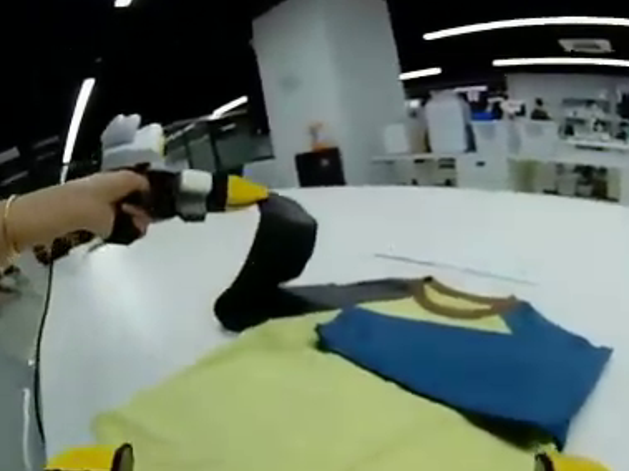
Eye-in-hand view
In this photo, of the spot at pixel (85,100) and the shirt near (339,445), the more distant one is the spot at pixel (85,100).
Looking at the dark sleeve near (269,262) and the spot at pixel (477,324), the one further back is the dark sleeve near (269,262).
Comparing the spot at pixel (445,158) with the spot at pixel (141,188), the nearer to the camera is the spot at pixel (141,188).
The depth of the spot at pixel (292,116) is 327cm.
The depth at the spot at pixel (50,223) is 27cm.
